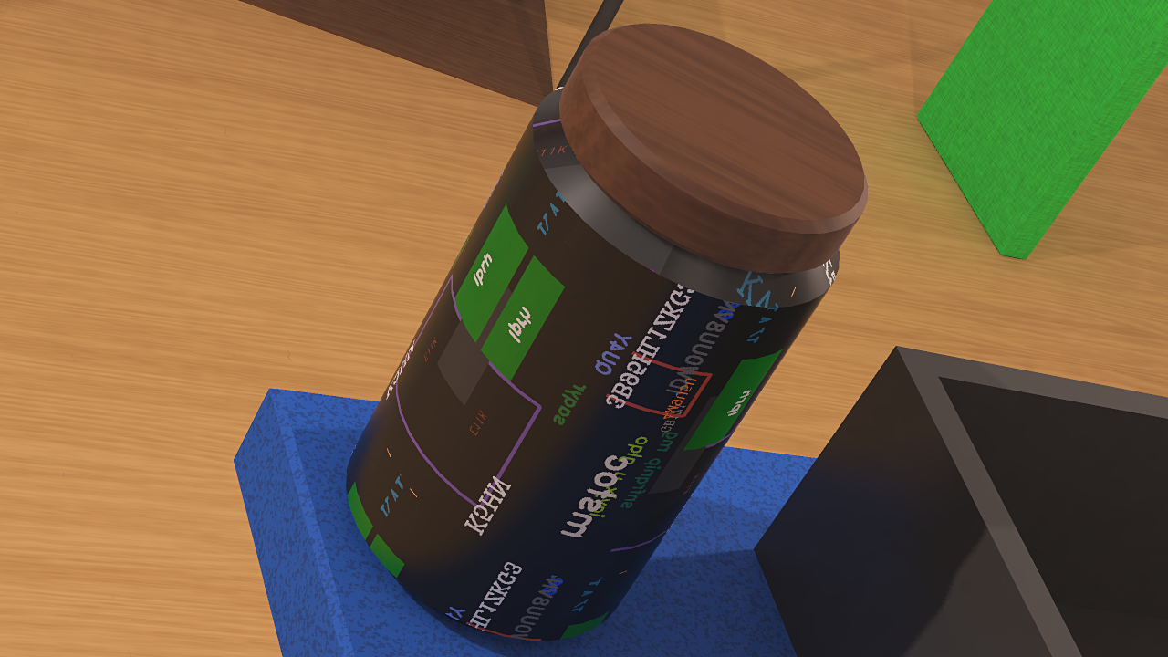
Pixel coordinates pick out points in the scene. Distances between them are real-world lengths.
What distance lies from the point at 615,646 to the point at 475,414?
0.275ft

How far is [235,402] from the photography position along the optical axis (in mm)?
1951

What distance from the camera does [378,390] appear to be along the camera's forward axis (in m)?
2.048

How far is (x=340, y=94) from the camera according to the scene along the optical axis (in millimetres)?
2381

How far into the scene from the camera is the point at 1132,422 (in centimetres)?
59.9

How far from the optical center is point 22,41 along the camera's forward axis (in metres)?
2.203

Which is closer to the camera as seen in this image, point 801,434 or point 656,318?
point 656,318

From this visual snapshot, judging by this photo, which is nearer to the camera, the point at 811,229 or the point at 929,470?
the point at 811,229

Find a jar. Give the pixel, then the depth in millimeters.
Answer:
(603, 330), 482 millimeters

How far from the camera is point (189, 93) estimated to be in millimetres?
2261

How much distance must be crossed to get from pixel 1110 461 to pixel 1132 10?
2.095 m

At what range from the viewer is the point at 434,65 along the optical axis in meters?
2.496

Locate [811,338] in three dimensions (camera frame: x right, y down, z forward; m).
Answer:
(0.239, 0.010, 2.432)

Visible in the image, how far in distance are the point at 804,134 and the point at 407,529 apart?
0.127m

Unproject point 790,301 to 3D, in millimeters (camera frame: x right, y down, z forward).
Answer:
(43, -6, 485)

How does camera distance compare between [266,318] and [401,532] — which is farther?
[266,318]

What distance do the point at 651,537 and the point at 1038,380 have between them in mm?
120

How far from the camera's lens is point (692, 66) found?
50.1 centimetres
